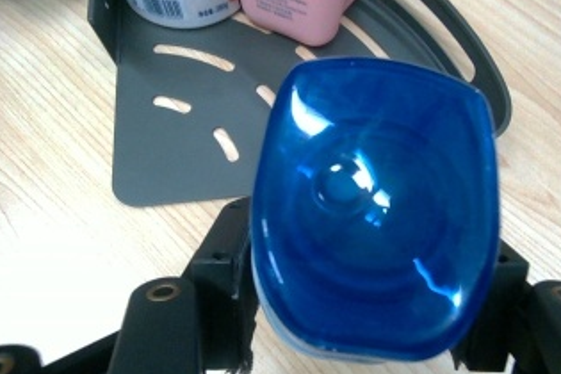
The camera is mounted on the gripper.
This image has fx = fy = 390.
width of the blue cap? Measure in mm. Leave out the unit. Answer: 45
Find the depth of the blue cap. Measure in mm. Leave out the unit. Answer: 71
